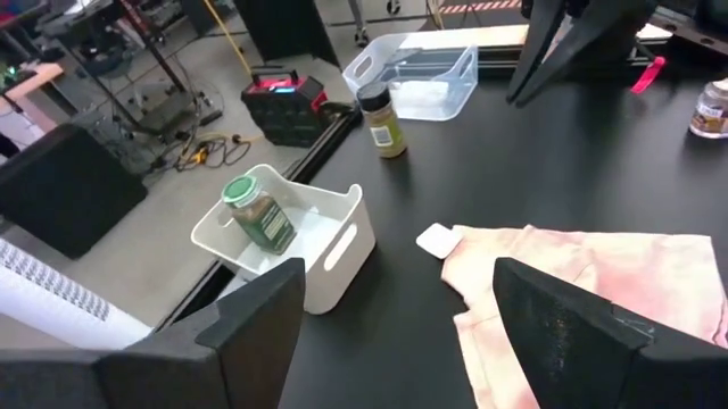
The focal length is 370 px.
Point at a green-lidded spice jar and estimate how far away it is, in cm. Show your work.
Position in the image: (258, 215)
Edges: (231, 180), (286, 249)
Span in the image = √((286 - 231)² + (249 - 180)²) = 88 px
Physical span ≈ 11.3 cm
Depth = focal length × physical span / span in the image = 370 × 11.3 / 88 = 47.5 cm
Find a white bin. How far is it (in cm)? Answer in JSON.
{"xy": [413, 58], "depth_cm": 69.8}
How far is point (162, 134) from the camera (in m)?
3.001
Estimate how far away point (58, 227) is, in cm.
211.7
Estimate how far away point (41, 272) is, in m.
1.129
